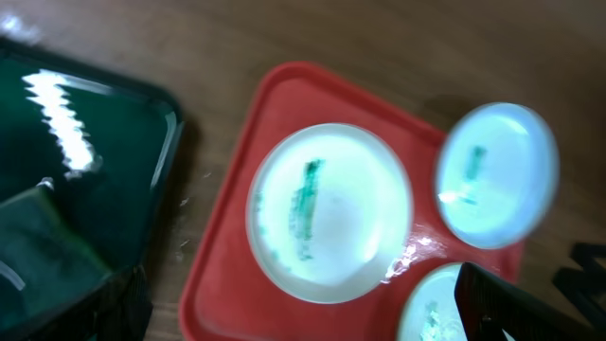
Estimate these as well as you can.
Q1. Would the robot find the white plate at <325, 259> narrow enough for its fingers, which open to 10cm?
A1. no

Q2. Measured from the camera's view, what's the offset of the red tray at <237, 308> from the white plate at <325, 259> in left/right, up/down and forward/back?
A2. left by 9.0cm, down by 4.1cm, back by 3.1cm

